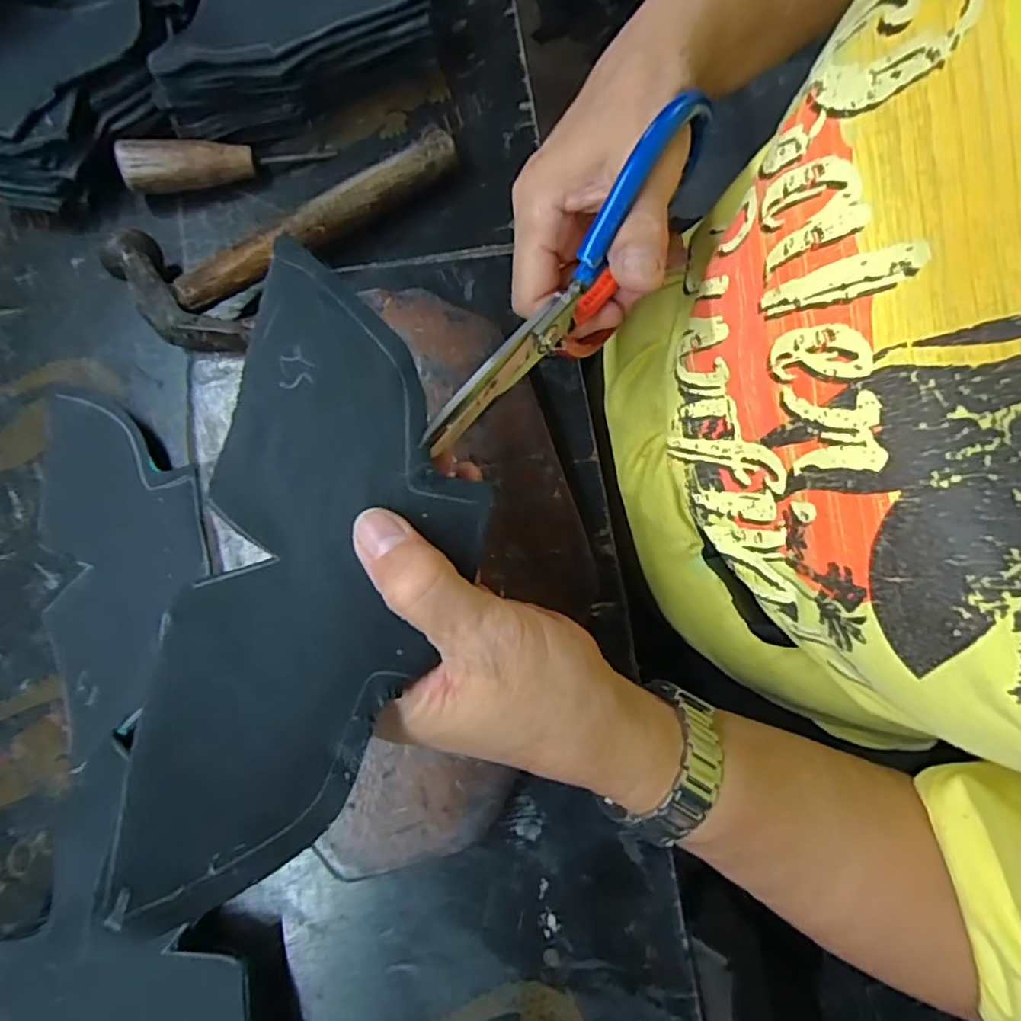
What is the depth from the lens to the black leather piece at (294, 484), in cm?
18.1
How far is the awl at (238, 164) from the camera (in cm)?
34.0
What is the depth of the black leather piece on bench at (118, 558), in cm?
30.0
